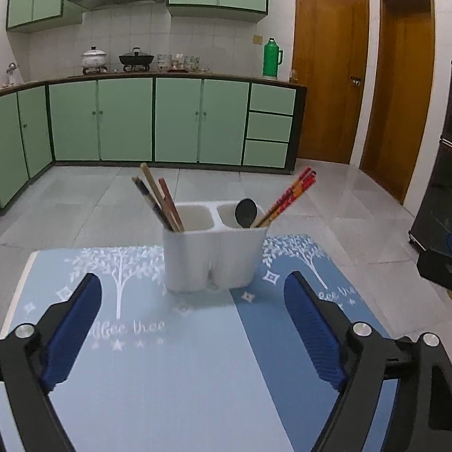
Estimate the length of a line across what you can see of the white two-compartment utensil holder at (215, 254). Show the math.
True size ≈ 13.9 cm
Edge pixels: (164, 248), (262, 242)
Size in the image = √((262 − 164)² + (248 − 242)²) = 98 px
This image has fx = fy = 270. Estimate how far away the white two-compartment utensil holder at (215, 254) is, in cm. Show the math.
Depth = focal length × true size ÷ size in the image = 270 × 13.9 ÷ 98 = 38.3 cm
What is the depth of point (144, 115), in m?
2.01
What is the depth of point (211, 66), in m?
2.29
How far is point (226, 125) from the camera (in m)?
2.03
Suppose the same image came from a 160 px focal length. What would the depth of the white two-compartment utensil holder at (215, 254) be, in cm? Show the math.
Depth = focal length × true size ÷ size in the image = 160 × 13.9 ÷ 98 = 22.7 cm
